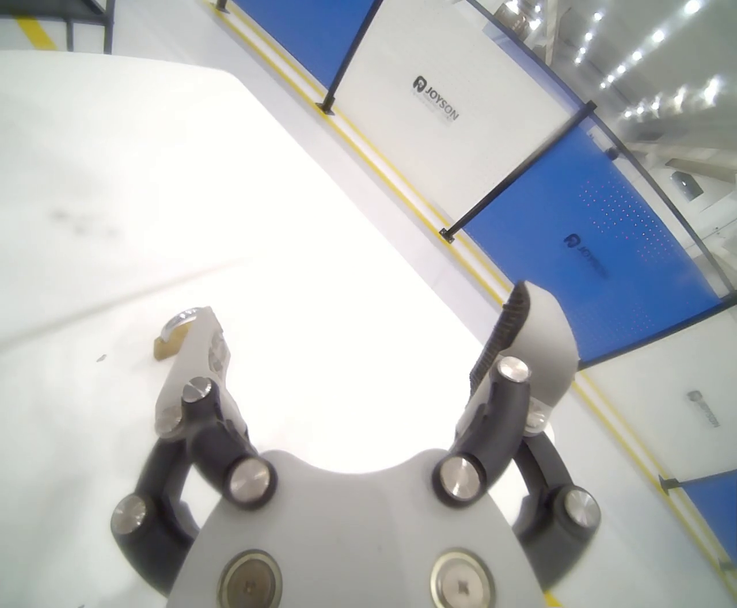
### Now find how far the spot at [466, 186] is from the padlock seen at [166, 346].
roughly 2.15 m

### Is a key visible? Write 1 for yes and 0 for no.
0

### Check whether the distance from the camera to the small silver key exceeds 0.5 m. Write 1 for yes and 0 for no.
I can't see the small silver key here.

